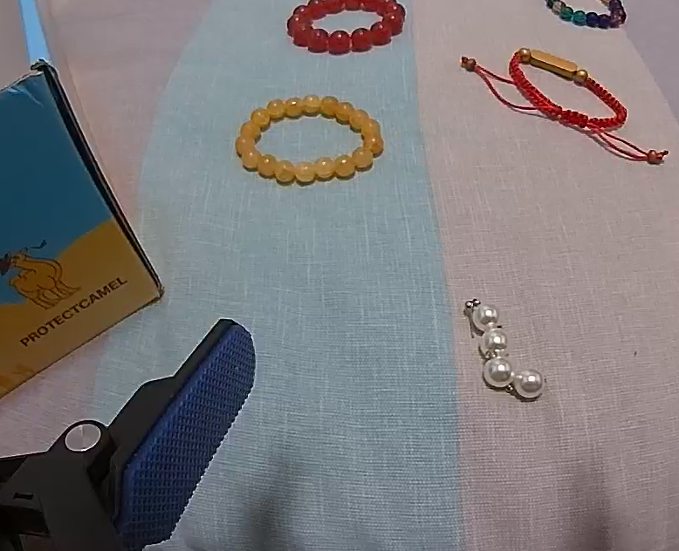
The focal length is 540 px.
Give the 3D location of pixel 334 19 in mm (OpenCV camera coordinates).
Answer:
(-9, -167, 328)

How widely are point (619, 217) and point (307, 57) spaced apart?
20.1 cm

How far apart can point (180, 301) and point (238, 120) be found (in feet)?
0.353

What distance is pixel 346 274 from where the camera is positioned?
0.732 ft

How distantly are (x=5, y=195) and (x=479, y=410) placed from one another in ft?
0.576

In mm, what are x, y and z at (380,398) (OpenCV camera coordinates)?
(14, 46, 195)

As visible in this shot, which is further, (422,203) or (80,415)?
(422,203)

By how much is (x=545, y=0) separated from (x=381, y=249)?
24.7 cm

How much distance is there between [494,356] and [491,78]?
169mm

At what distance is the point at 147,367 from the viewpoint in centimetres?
20.7

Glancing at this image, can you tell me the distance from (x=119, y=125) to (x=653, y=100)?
31.5cm

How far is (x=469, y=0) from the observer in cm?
33.3

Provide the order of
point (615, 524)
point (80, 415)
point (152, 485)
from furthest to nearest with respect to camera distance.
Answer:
point (80, 415), point (615, 524), point (152, 485)

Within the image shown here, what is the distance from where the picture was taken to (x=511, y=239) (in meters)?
0.224

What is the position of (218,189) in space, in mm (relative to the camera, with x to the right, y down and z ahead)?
(-59, -39, 253)

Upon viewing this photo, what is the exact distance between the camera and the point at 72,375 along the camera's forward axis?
207 millimetres

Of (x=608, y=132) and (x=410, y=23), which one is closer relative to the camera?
(x=608, y=132)

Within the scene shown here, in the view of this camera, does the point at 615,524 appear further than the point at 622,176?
No

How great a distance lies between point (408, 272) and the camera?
8.70 inches

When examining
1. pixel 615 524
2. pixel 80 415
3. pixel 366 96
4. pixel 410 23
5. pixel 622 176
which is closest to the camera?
pixel 615 524

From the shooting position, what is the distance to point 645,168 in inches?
9.35

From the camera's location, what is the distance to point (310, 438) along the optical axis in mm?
190

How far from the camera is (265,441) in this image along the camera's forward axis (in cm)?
19.0
